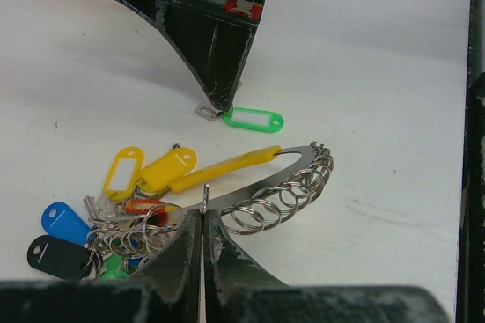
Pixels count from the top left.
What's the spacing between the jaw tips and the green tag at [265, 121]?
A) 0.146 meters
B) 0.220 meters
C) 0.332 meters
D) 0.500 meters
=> A
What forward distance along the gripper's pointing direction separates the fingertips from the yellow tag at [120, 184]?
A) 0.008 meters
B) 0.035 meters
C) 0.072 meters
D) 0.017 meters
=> C
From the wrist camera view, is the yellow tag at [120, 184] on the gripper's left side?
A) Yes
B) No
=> A
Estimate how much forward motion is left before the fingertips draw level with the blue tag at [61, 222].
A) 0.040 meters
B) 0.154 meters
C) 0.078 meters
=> A
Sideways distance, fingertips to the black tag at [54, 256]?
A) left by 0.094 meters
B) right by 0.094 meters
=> A
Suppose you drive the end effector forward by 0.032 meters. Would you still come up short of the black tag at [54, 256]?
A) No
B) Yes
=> A
